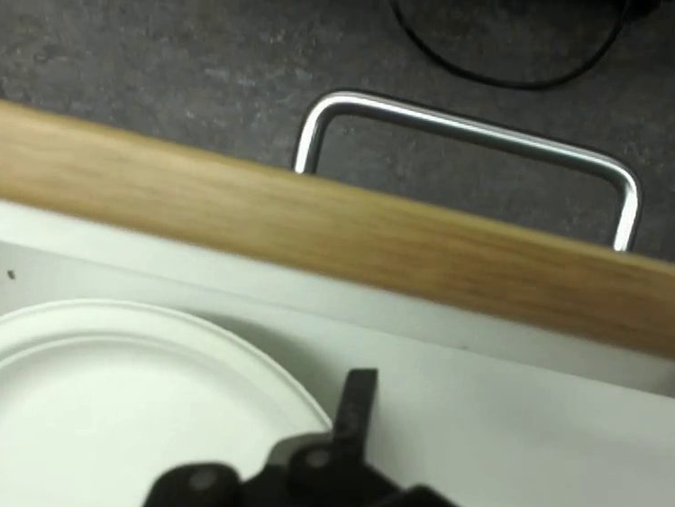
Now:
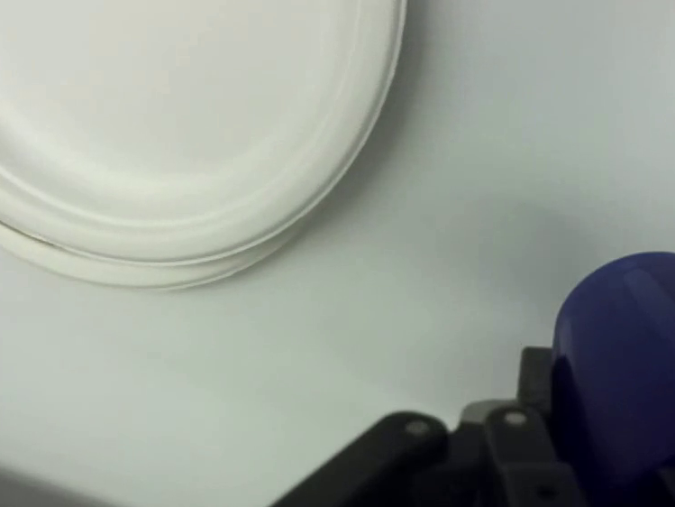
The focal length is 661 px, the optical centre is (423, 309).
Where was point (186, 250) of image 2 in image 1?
hidden
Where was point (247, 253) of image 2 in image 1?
hidden
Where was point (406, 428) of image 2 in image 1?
on the gripper
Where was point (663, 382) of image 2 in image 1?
moved
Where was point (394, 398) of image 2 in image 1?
out of view
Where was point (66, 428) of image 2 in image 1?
out of view
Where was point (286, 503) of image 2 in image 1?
on the gripper
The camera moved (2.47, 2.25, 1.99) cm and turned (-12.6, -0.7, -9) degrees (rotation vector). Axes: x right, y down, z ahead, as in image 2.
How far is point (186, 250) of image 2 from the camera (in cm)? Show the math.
Same point in image 1: hidden, so can't triangulate
Estimated depth ≈ 22.9 cm
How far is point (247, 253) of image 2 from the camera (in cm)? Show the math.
Same point in image 1: hidden, so can't triangulate
Estimated depth ≈ 23.7 cm
